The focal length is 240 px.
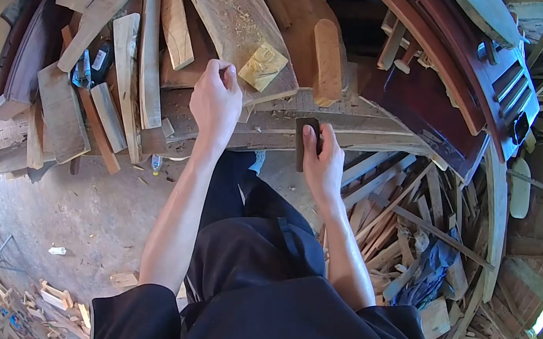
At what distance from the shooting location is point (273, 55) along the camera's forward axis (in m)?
0.410

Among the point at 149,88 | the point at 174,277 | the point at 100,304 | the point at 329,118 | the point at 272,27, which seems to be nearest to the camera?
the point at 100,304

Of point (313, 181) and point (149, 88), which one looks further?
point (149, 88)

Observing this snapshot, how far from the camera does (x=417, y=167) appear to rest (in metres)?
1.614

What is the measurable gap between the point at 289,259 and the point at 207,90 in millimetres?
364

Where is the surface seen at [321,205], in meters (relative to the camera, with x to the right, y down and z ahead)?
(0.087, 0.061, 0.398)

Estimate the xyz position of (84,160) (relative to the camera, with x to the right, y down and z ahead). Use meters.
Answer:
(-1.272, -0.088, 1.261)

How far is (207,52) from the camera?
0.469m

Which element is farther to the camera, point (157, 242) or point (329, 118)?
point (329, 118)

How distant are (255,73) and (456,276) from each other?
194.3 centimetres

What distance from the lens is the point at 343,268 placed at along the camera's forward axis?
1.312ft

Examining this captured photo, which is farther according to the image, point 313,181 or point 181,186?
point 313,181

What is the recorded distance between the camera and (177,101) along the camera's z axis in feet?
1.715

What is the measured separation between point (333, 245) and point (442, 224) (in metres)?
1.590

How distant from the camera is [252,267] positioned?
452mm

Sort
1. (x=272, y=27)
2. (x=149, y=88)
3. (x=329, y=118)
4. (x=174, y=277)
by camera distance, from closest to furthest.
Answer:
(x=174, y=277), (x=272, y=27), (x=149, y=88), (x=329, y=118)

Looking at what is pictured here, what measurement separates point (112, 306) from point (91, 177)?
58.16 inches

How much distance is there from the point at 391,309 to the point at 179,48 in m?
0.656

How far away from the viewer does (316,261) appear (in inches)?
19.52

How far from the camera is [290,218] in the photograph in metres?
0.585

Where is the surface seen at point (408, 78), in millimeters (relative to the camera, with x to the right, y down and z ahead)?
(360, -241, 511)

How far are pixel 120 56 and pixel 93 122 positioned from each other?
183mm

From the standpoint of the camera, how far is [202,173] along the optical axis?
0.345m
